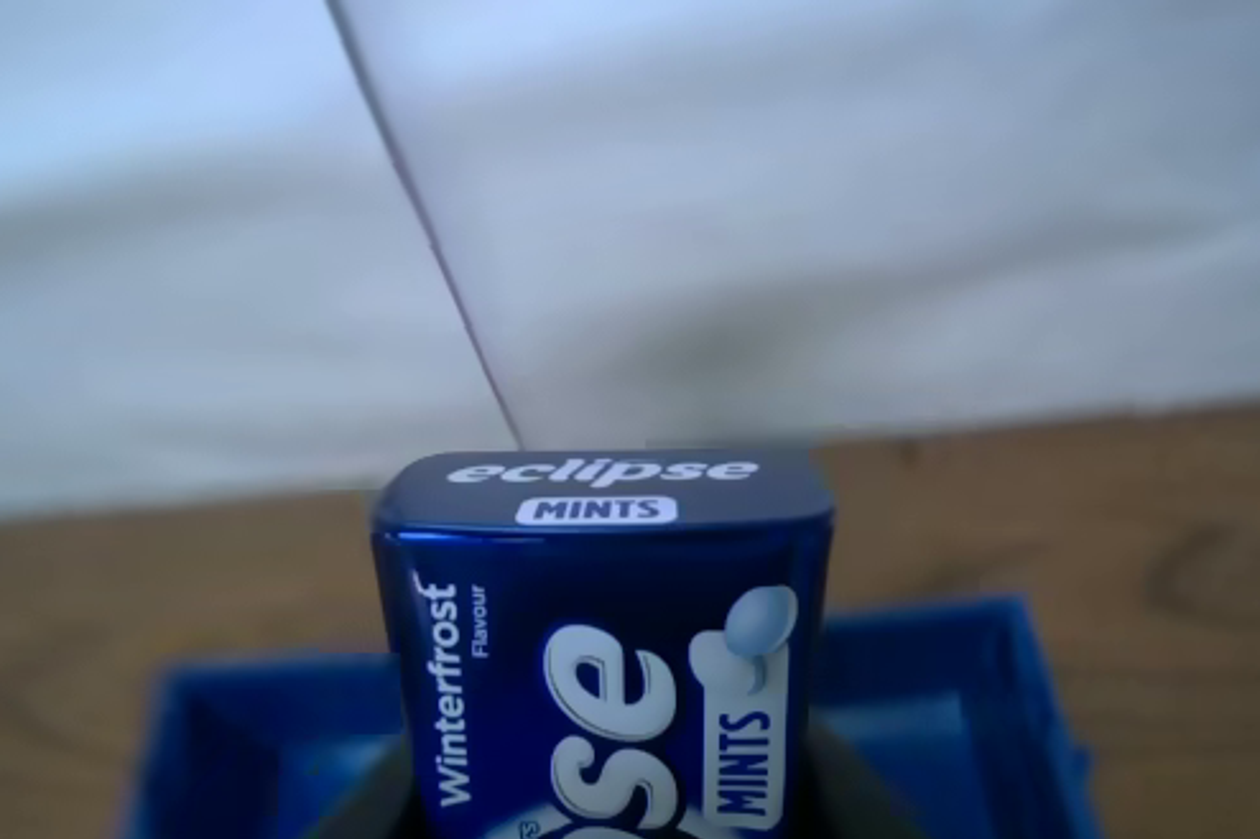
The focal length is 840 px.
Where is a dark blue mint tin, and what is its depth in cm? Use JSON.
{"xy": [608, 613], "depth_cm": 6.6}
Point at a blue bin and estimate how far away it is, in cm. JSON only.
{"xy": [978, 740], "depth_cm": 31.7}
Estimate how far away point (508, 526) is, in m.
0.066
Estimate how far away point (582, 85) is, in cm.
24.3
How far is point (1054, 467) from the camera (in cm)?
39.5
